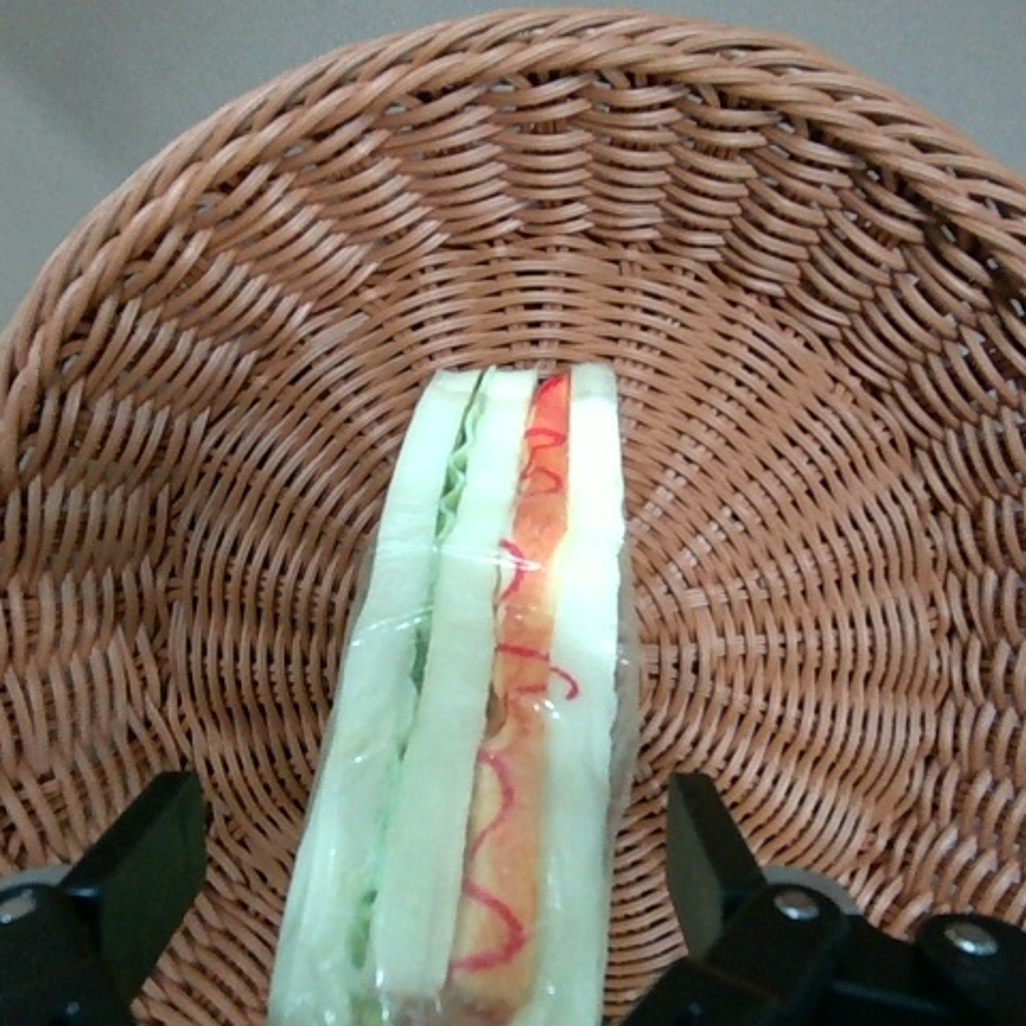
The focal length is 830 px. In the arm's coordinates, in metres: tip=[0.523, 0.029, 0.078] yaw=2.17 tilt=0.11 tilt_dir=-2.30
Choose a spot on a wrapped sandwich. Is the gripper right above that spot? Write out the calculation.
Wrapped sandwich: pixel (488, 706)
Spot straight below the gripper: (442, 789)
Error right in the image ≈ 0.010 m
Error up in the image ≈ 0.021 m
Image right, in the arm's axes = (cos(yaw), sin(yaw)) = (cos(2.17), sin(2.17)) = (-0.564, 0.826)
Image up, in the arm's axes = (-sin(yaw), cos(yaw)) = (-0.826, -0.564)
Move = error right × image right + error up × image up = 0.010 × (-0.564, 0.826) + 0.021 × (-0.826, -0.564) = (-0.023, -0.004) m
Goal = tip + move = (0.523, 0.029) + (-0.023, -0.004) = (0.500, 0.025) m
Length of the move = √((-0.023)² + (-0.004)²) = 0.023 m
Lined up (within 0.02 m)? 0.023 ≥ 0.02, so no
